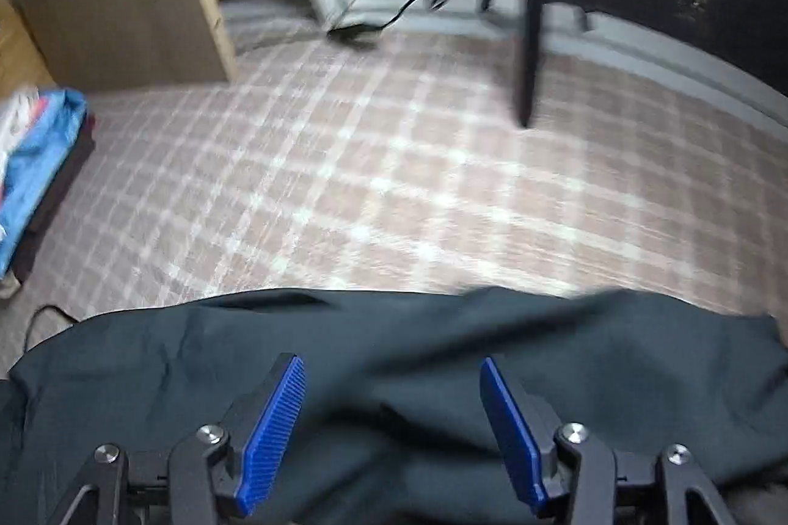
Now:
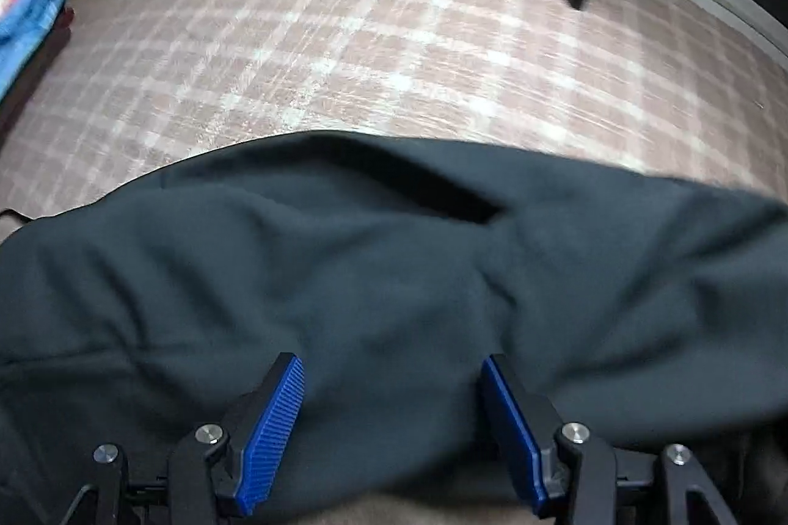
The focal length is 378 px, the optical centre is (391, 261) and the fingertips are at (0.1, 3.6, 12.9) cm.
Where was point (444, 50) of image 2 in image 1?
[399, 197]
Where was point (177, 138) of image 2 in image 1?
[194, 273]
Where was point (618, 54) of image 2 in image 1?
[559, 173]
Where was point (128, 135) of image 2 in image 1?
[154, 261]
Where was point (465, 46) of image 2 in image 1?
[418, 191]
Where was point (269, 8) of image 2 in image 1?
[259, 151]
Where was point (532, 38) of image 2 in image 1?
[477, 173]
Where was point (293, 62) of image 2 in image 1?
[279, 211]
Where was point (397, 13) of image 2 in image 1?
[363, 158]
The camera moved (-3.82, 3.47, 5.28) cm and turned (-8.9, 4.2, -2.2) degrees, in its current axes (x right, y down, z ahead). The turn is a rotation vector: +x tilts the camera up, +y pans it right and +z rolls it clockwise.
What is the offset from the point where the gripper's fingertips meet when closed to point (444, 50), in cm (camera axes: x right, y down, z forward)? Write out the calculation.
Match in image 1: (399, 197)
Lens distortion: too large to triangulate
Depth by eye ≈ 17.8 cm
Right of the camera ≈ 2.8 cm
Down from the camera ≈ -11.3 cm
Offset = (right, down, depth) - fingertips = (2.8, -11.3, 17.8) - (0.1, 3.6, 12.9) = (2.7, -14.9, 4.9) cm
Between the fingers? no
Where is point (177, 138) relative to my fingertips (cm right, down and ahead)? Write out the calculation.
Match in image 1: (194, 273)
Lens distortion: too large to triangulate
Depth by eye ≈ 18.0 cm
Right of the camera ≈ -12.1 cm
Down from the camera ≈ -7.0 cm
Offset = (right, down, depth) - fingertips = (-12.1, -7.0, 18.0) - (0.1, 3.6, 12.9) = (-12.2, -10.6, 5.1) cm
Between the fingers? no
